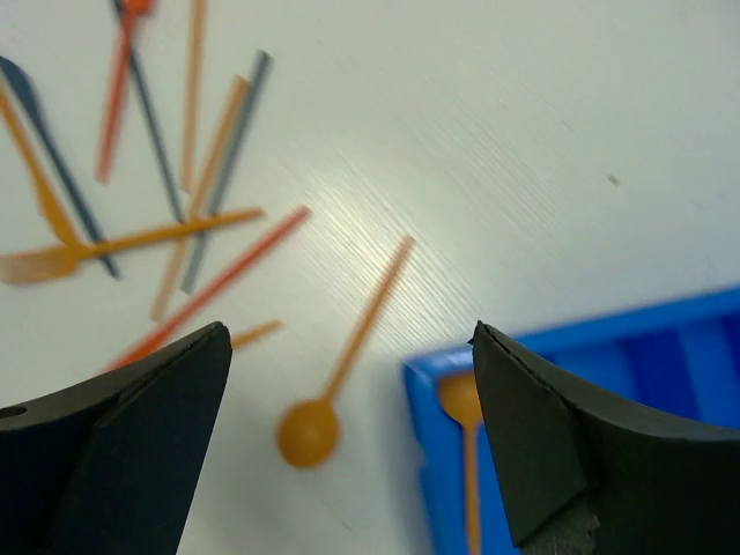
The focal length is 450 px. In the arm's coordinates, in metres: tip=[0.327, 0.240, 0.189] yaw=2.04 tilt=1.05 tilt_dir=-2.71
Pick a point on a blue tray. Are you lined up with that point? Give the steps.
Blue tray: at (668, 355)
Going straight down, the gripper lands at: (341, 347)
Error right in the image ≈ 0.208 m
Error up in the image ≈ -0.005 m
Image right, in the arm's axes = (cos(yaw), sin(yaw)) = (cos(2.04), sin(2.04)) = (-0.452, 0.892)
Image up, in the arm's axes = (-sin(yaw), cos(yaw)) = (-0.892, -0.452)
Move = error right × image right + error up × image up = 0.208 × (-0.452, 0.892) + (-0.005) × (-0.892, -0.452) = (-0.090, 0.188) m
Target = tip + move = (0.327, 0.240) + (-0.090, 0.188) = (0.237, 0.428) m
Distance to move = √((-0.090)² + 0.188²) = 0.208 m
Lined up (within 0.02 m)? 0.208 ≥ 0.02, so no
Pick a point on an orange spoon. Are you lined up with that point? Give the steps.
Orange spoon: at (113, 103)
Going straight down, the gripper lands at: (341, 347)
Error right in the image ≈ -0.171 m
Error up in the image ≈ 0.174 m
Image right, in the arm's axes = (cos(yaw), sin(yaw)) = (cos(2.04), sin(2.04)) = (-0.452, 0.892)
Image up, in the arm's axes = (-sin(yaw), cos(yaw)) = (-0.892, -0.452)
Move = error right × image right + error up × image up = -0.171 × (-0.452, 0.892) + 0.174 × (-0.892, -0.452) = (-0.078, -0.231) m
Target = tip + move = (0.327, 0.240) + (-0.078, -0.231) = (0.249, 0.009) m
Distance to move = √((-0.078)² + (-0.231)²) = 0.244 m
Lined up (within 0.02 m)? 0.244 ≥ 0.02, so no
